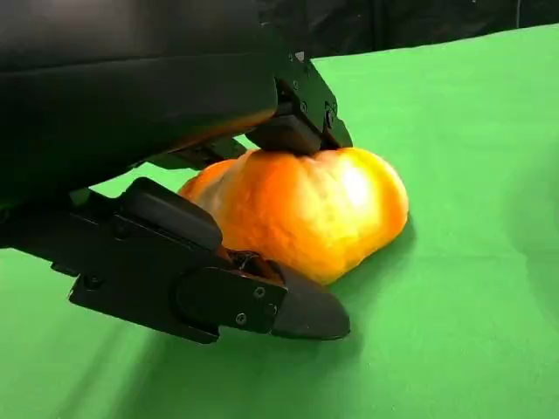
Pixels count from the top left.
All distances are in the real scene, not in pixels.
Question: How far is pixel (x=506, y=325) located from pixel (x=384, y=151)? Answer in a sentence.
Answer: Pixel (x=384, y=151) lies at a distance from pixel (x=506, y=325) of about 139 mm.

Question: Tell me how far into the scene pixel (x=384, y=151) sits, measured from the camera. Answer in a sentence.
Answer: Along the camera's viewing axis, pixel (x=384, y=151) is 227 mm out.

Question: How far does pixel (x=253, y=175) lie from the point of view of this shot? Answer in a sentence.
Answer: The distance between the camera and pixel (x=253, y=175) comes out to 125 mm.

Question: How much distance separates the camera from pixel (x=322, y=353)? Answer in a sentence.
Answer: The range from the camera to pixel (x=322, y=353) is 121 mm.

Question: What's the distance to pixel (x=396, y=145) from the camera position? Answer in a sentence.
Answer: The picture puts pixel (x=396, y=145) at a depth of 230 mm.

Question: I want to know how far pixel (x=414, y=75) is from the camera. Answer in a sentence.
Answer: Looking through the camera, pixel (x=414, y=75) is about 335 mm away.

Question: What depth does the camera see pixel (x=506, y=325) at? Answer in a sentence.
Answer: From the viewpoint of this photo, pixel (x=506, y=325) is 113 mm away.

